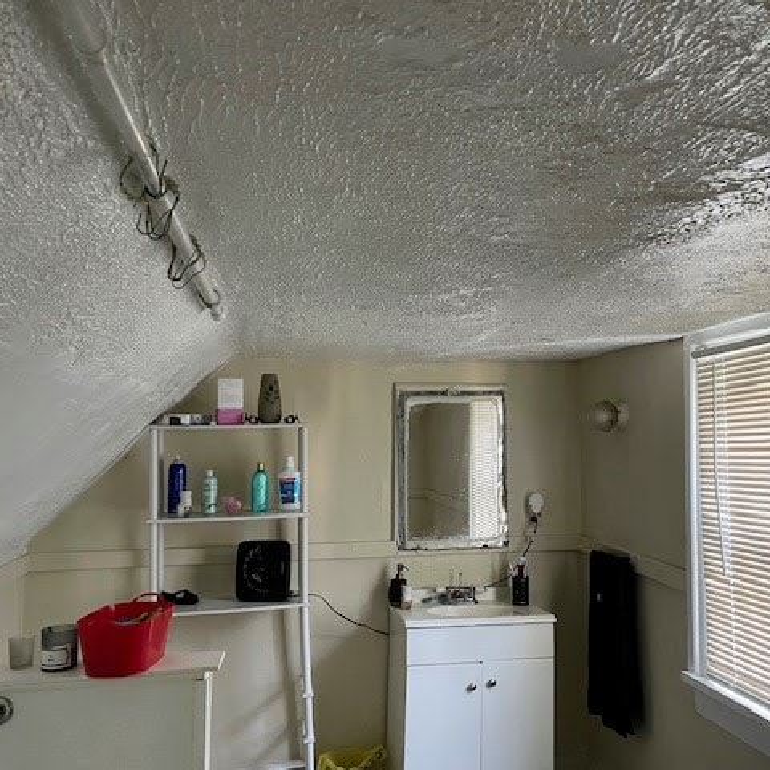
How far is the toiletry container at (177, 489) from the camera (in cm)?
346.5
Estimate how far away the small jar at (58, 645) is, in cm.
189.6
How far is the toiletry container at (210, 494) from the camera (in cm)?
350.8
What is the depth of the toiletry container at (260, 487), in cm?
355.3
